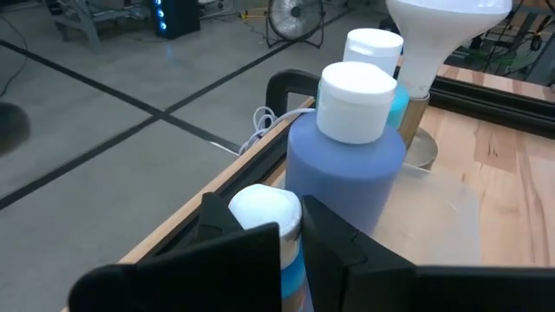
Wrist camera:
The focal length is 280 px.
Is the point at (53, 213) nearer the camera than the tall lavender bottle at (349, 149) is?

no

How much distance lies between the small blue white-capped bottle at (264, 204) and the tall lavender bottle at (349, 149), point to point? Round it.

It's about 4 centimeters.

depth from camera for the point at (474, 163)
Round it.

Looks like 32 centimeters.

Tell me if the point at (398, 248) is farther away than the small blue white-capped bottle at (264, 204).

yes

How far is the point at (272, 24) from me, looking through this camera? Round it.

About 275 centimeters.

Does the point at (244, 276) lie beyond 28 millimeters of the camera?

yes

